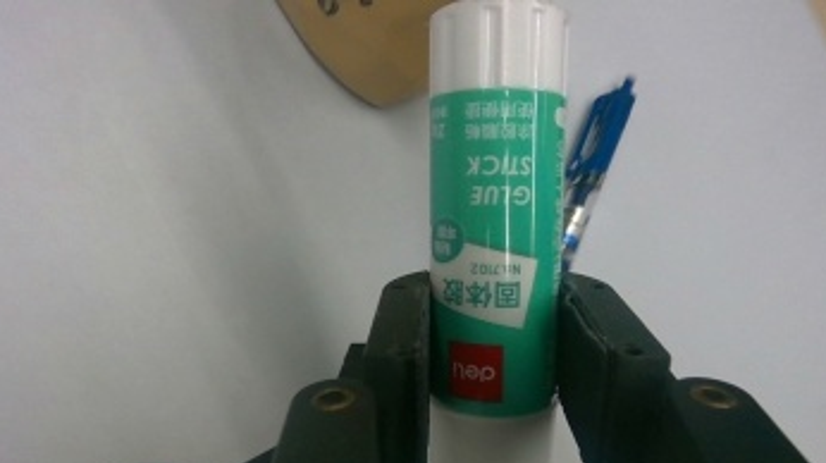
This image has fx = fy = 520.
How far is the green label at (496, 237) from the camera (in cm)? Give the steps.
Actual span ≈ 4.9 cm
Edge pixels: (496, 89), (496, 414)
Span in the image = 414 - 89 = 325 px
Depth = focal length · actual span / span in the image = 520 · 4.9 / 325 = 7.8 cm
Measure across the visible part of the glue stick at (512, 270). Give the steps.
Actual span ≈ 2.1 cm
Edge pixels: (430, 270), (559, 270)
Span in the image = 559 - 430 = 129 px
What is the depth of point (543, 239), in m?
0.079
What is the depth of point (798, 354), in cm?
24.5
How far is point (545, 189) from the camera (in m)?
0.078
